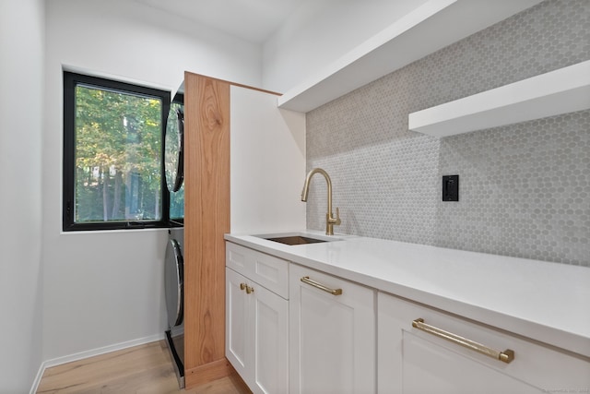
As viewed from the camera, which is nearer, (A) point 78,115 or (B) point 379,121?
(B) point 379,121

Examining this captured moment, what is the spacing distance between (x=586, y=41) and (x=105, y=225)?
270 cm

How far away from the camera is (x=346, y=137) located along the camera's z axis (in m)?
1.76

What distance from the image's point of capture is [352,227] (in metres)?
1.73

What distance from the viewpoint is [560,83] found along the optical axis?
2.39 ft

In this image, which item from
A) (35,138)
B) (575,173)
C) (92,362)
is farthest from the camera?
(92,362)

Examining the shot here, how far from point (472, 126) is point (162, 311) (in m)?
2.37

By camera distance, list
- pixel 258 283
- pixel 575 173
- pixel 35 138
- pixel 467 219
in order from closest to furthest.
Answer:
pixel 575 173 → pixel 467 219 → pixel 258 283 → pixel 35 138

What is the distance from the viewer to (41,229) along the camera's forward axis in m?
1.80

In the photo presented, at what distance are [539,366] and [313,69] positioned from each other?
201 cm

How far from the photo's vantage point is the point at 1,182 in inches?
41.9

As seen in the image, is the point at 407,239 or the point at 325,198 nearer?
the point at 407,239

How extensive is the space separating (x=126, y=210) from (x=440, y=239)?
217 cm

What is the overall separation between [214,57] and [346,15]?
1277 mm

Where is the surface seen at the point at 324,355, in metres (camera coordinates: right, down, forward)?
(0.10, 0.53, 0.94)

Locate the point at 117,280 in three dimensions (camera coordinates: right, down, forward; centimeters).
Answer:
(-130, 61, 205)

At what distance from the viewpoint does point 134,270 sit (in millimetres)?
2113

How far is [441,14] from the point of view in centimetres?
101

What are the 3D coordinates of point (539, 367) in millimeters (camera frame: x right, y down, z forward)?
(414, 288, 472)

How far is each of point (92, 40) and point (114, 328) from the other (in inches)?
81.9

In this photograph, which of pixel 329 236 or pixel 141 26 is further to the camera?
pixel 141 26

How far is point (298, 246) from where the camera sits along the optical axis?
49.9 inches

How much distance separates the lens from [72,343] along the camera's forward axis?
191cm
